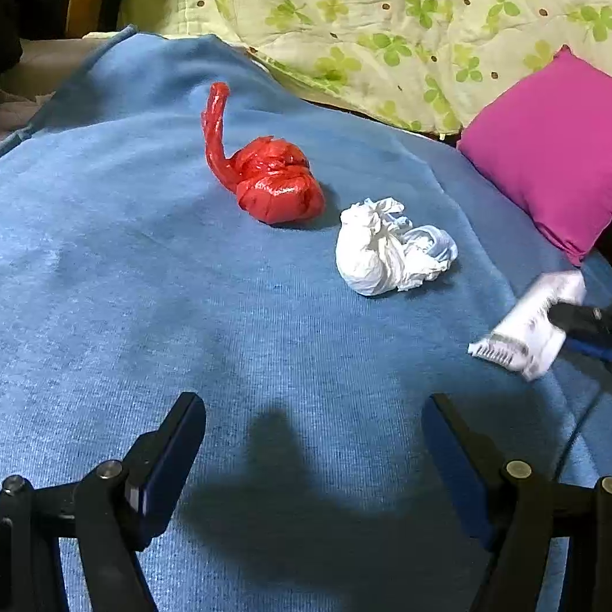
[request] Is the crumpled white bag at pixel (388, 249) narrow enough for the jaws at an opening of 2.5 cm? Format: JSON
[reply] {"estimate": false}
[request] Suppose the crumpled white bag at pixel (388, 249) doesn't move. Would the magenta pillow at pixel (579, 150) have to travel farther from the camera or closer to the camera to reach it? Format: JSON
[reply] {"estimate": "closer"}
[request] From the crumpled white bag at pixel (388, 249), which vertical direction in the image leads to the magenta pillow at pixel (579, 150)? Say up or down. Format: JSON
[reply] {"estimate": "up"}
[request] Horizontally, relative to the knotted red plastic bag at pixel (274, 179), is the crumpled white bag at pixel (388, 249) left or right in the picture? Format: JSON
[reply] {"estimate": "right"}
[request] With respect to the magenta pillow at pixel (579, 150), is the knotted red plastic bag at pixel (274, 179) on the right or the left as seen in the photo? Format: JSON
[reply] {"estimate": "left"}
